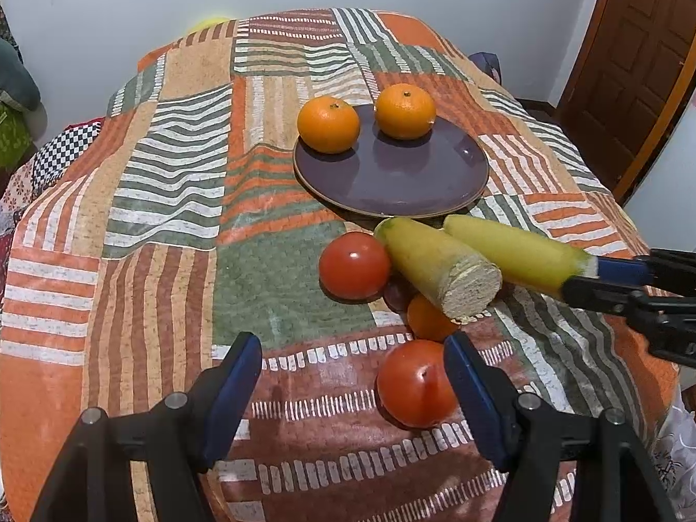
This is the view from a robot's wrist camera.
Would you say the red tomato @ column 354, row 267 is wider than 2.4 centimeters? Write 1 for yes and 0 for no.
1

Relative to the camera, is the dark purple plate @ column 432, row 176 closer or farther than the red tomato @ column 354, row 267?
Farther.

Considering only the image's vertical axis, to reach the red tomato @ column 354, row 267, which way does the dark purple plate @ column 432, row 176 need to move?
Down.

